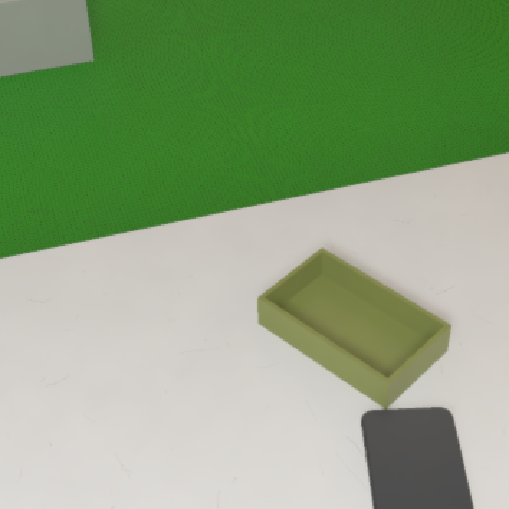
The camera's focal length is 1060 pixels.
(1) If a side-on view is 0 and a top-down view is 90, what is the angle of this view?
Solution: about 43°
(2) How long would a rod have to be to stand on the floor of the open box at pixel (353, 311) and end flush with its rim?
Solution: about 2.8 centimeters
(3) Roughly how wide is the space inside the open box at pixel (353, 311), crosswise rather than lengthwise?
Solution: about 7.7 centimeters
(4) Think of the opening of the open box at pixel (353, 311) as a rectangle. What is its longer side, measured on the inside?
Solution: about 13.3 centimeters
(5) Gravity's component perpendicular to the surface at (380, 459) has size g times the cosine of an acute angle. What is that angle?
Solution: about 0°
